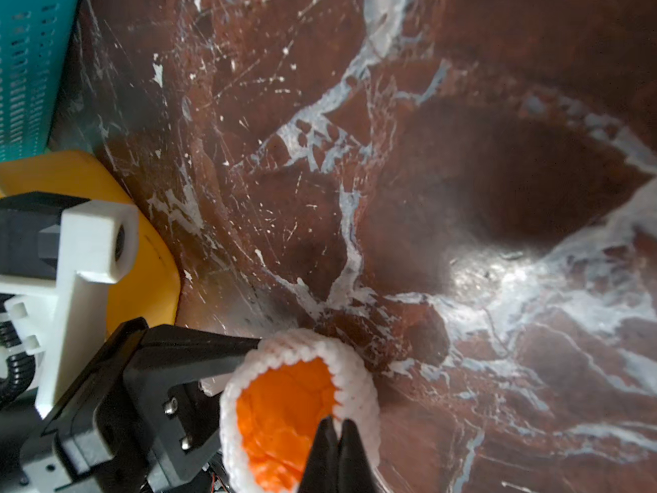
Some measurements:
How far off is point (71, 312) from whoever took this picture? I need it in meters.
0.151 meters
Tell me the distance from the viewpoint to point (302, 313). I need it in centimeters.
18.6 centimeters
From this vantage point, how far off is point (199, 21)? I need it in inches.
5.3 inches
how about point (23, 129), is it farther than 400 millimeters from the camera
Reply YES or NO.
NO
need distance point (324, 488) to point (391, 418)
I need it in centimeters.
11.9 centimeters
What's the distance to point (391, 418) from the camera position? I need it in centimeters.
17.8 centimeters
